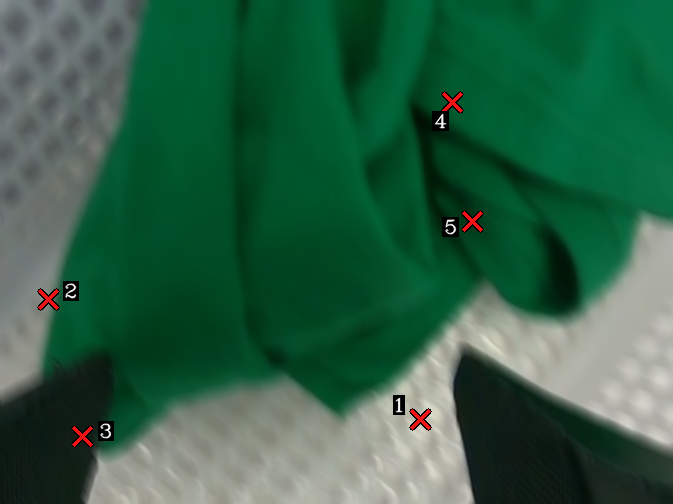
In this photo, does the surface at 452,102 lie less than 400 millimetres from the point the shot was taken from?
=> yep
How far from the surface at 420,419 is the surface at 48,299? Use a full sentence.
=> In the real scene, the surface at 48,299 and the surface at 420,419 are separated by 149 millimetres, point to point.
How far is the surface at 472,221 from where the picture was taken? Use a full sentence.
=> The image puts the surface at 472,221 at a depth of 217 millimetres.
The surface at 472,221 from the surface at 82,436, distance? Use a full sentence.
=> The estimated distance from the surface at 82,436 to the surface at 472,221 is 146 millimetres.
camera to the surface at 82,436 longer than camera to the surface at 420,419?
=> nope
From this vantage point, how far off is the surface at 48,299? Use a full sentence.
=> The camera is separated from the surface at 48,299 by 225 millimetres.
